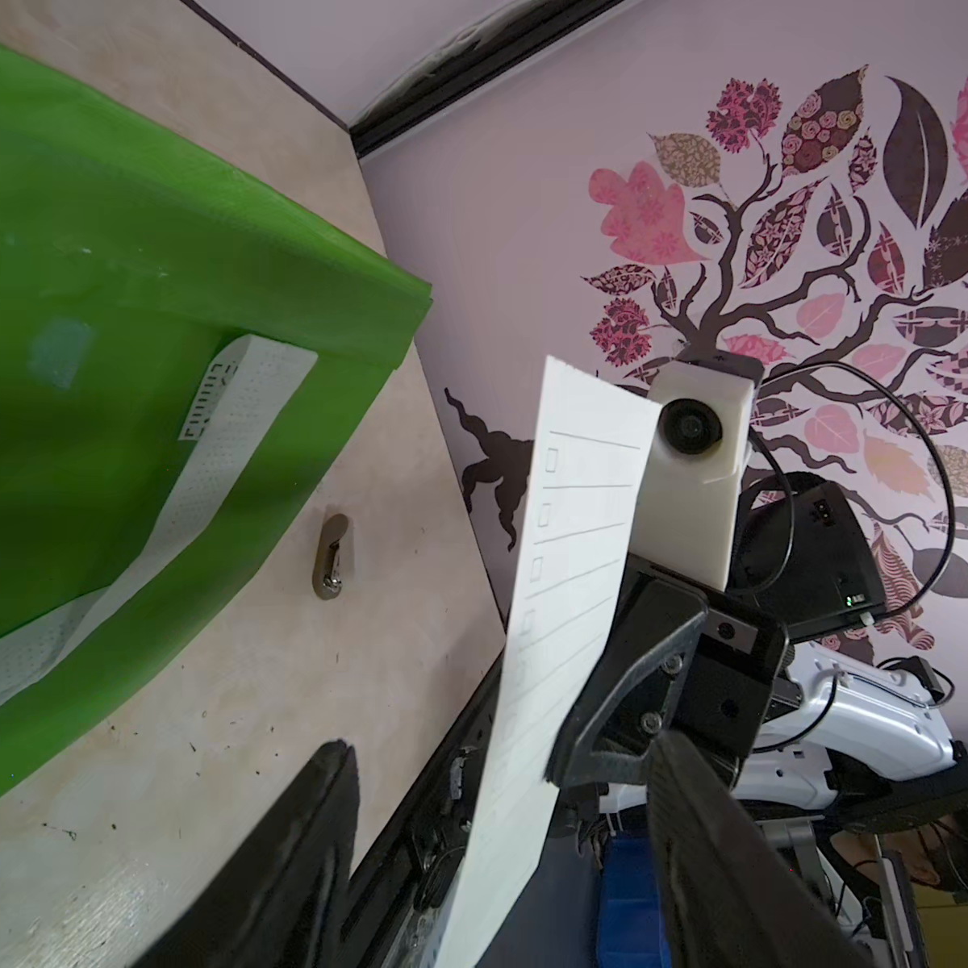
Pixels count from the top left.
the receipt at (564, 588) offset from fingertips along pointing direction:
2.9cm.
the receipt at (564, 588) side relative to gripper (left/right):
Right.
